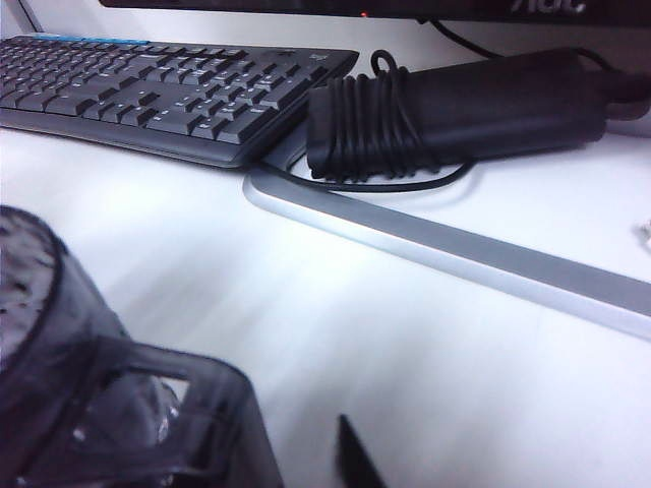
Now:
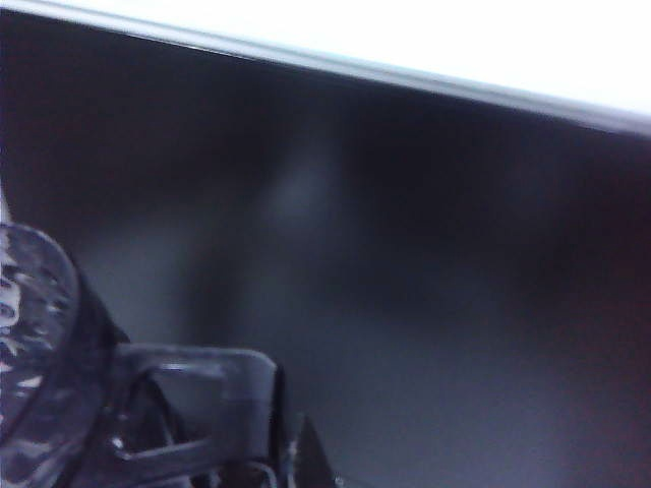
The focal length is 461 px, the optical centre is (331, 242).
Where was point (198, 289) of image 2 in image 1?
out of view
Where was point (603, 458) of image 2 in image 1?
out of view
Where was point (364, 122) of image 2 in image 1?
out of view
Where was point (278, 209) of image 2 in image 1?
out of view
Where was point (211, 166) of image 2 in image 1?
out of view
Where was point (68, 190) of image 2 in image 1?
out of view
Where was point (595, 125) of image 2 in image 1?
out of view
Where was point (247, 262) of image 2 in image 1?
out of view
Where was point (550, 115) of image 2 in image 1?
out of view
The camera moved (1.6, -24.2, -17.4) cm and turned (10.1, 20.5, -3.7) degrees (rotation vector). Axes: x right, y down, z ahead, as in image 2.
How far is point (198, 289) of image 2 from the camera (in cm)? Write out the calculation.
Same point in image 1: out of view, so can't triangulate
Depth by eye ≈ 30.1 cm
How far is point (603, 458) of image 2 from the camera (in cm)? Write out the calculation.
Same point in image 1: out of view, so can't triangulate
Depth by eye ≈ 27.0 cm
